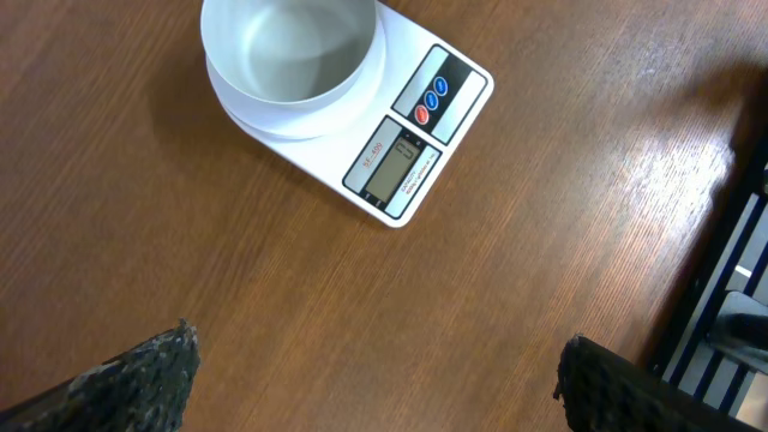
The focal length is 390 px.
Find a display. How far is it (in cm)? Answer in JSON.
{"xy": [393, 168], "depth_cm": 31.5}
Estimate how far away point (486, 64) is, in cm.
34.2
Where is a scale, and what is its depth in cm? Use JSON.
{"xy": [393, 127], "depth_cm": 31.6}
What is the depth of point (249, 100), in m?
0.261
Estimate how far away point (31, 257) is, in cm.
33.3
